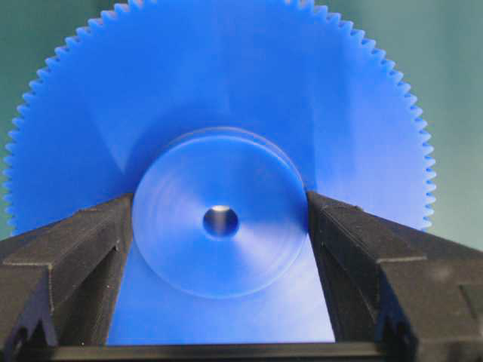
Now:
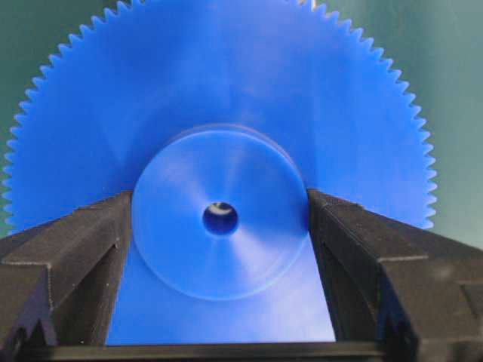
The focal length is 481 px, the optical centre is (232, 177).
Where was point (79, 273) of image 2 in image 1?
on the gripper
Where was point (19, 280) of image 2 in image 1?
on the gripper
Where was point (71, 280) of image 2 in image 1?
on the gripper
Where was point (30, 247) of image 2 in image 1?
on the gripper
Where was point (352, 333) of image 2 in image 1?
on the gripper
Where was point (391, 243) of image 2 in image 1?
on the gripper
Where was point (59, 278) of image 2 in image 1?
on the gripper
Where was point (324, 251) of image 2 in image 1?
on the gripper
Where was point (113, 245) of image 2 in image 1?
on the gripper
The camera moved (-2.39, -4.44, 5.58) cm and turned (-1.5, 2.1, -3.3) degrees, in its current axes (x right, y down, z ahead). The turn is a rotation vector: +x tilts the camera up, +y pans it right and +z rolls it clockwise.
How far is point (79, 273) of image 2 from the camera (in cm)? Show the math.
Same point in image 1: it moves with the camera, so can't triangulate
Estimated depth ≈ 11.6 cm
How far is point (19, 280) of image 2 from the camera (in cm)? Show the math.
Same point in image 1: it moves with the camera, so can't triangulate
Estimated depth ≈ 9.1 cm
